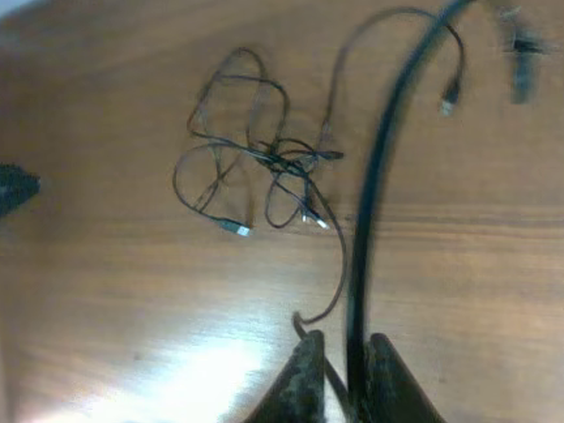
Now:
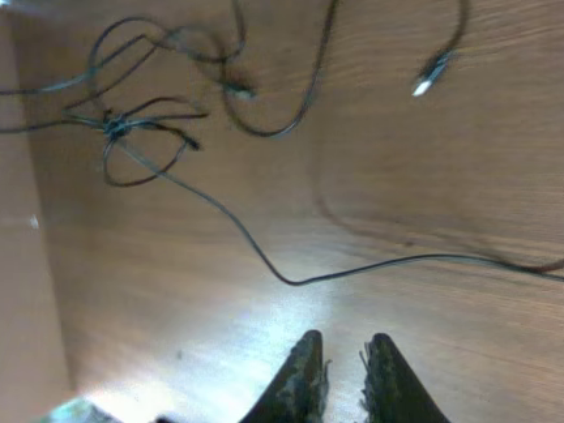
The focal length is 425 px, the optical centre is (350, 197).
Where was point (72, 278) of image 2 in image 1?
[20, 298]
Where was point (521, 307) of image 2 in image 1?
[431, 258]
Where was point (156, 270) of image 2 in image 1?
[115, 275]
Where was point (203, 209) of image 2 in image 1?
[165, 211]
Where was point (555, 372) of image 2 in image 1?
[458, 307]
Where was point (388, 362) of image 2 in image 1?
on the gripper
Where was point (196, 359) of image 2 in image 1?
[155, 357]
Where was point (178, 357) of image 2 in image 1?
[135, 358]
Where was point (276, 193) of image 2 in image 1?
[234, 190]
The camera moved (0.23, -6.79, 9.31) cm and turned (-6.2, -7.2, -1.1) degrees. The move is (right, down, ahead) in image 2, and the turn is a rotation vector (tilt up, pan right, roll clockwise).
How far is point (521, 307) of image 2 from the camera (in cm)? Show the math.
In image 1: (431, 258)
Lens distortion: small
With the camera's turn undone = (431, 258) rotated by (6.2, 7.2, 1.1) degrees = (486, 215)
Shift in y = 215 - 307 = -92 px
Pixels from centre = 215 - 197 = 18 px
Depth = (focal length · move down - pixels from centre · move ahead) / shift = (425 · (-6.79) - 18 · 9.31) / (-92) = (-2885.75 - 167.58) / (-92) = -3053.33 / (-92) = 33.2 cm
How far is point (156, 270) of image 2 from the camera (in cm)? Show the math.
In image 1: (115, 275)
Lens distortion: small
With the camera's turn undone = (115, 275) rotated by (6.2, 7.2, 1.1) degrees = (182, 221)
Shift in y = 221 - 270 = -49 px
Pixels from centre = 221 - 197 = 24 px
Depth = (focal length · move down - pixels from centre · move ahead) / shift = (425 · (-6.79) - 24 · 9.31) / (-49) = (-2885.75 - 223.44) / (-49) = -3109.19 / (-49) = 63.5 cm
